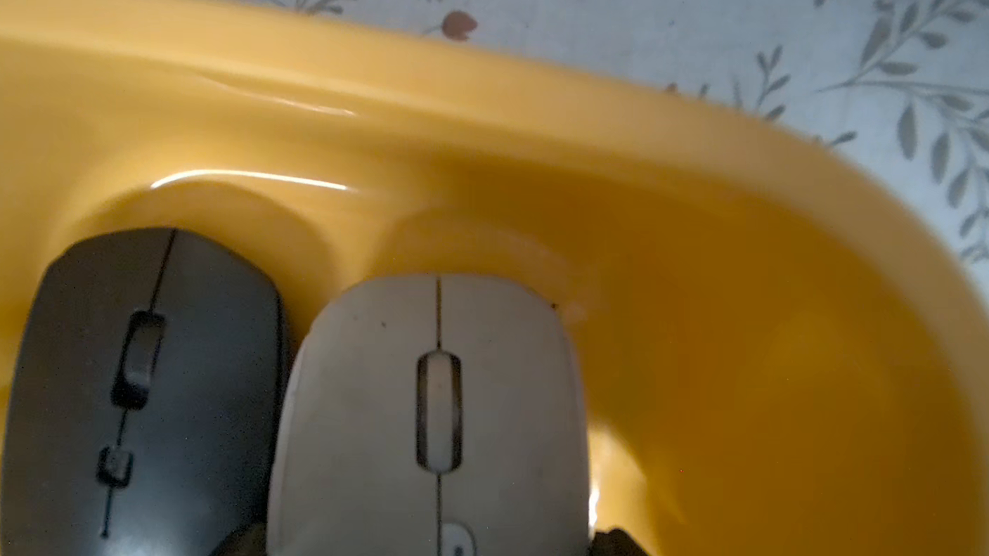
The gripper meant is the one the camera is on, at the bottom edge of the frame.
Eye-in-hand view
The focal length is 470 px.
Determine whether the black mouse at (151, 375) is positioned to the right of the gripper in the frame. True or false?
False
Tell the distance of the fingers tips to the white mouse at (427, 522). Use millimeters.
My estimate: 15 millimeters.
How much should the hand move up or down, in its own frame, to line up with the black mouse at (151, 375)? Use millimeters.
The gripper should go 31 millimeters up.
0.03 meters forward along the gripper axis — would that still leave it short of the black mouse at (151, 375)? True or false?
False
